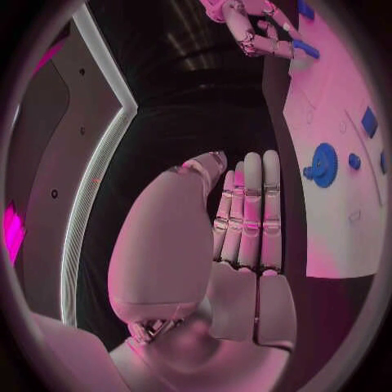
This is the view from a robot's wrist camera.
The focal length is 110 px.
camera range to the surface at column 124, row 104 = 1.33 metres
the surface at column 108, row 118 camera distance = 1.19 metres
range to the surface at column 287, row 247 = 0.24 metres
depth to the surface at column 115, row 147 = 1.24 metres
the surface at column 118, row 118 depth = 1.27 metres
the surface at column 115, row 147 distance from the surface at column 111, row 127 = 0.28 metres
